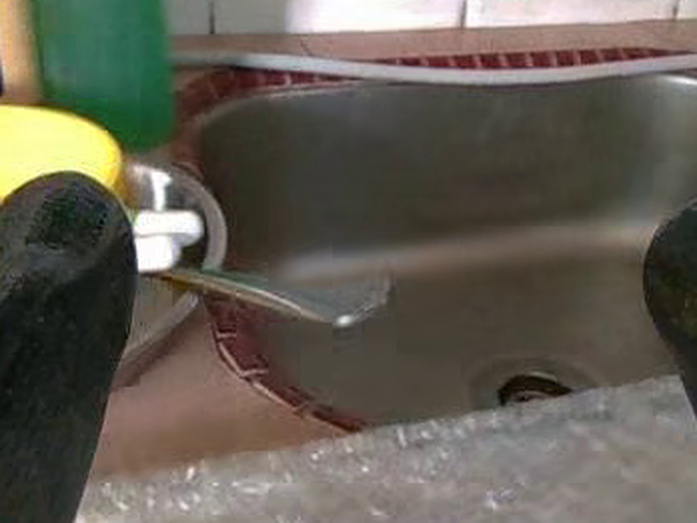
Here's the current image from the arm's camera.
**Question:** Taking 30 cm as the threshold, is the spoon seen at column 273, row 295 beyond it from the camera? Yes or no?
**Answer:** no

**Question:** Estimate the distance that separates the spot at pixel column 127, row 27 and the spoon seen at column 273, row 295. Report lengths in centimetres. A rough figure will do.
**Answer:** The spot at pixel column 127, row 27 and the spoon seen at column 273, row 295 sit about 19 cm from each other.

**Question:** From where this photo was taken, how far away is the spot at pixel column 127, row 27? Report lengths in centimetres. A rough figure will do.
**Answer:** The z-distance from the camera to the spot at pixel column 127, row 27 is 35 cm.

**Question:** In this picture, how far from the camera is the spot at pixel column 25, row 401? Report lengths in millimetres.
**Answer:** From the viewpoint of this photo, the spot at pixel column 25, row 401 is 71 mm away.

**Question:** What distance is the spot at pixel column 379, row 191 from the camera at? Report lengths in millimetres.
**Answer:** Measured from the camera, the spot at pixel column 379, row 191 is 551 mm away.

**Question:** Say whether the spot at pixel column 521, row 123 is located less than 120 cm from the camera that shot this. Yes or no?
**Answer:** yes

